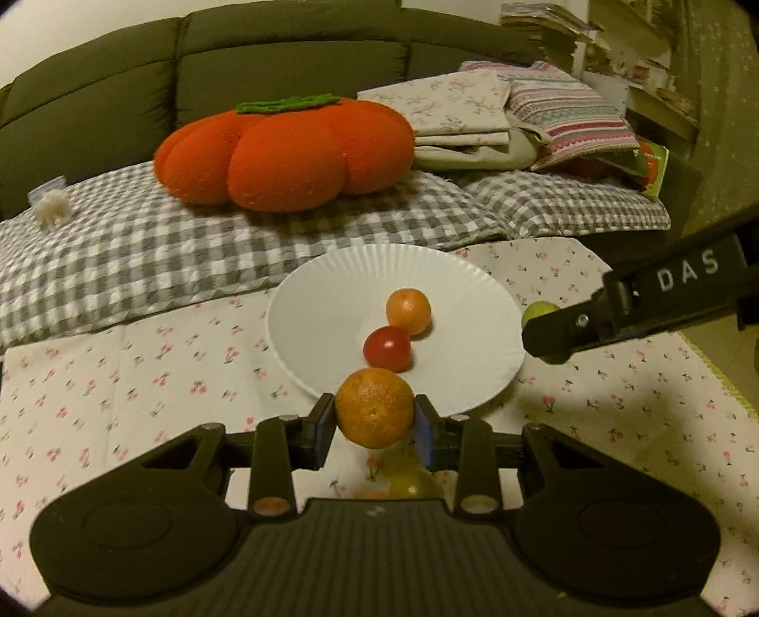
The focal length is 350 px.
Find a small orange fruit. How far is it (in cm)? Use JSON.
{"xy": [408, 311], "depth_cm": 29.7}
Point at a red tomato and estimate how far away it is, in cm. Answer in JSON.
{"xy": [387, 348], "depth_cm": 27.0}
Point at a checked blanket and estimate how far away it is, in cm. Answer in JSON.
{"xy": [143, 247], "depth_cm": 32.8}
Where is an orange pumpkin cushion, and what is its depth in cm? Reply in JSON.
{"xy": [285, 152], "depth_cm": 32.9}
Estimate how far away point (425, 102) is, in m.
0.603
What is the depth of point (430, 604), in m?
0.037
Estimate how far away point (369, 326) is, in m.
0.326
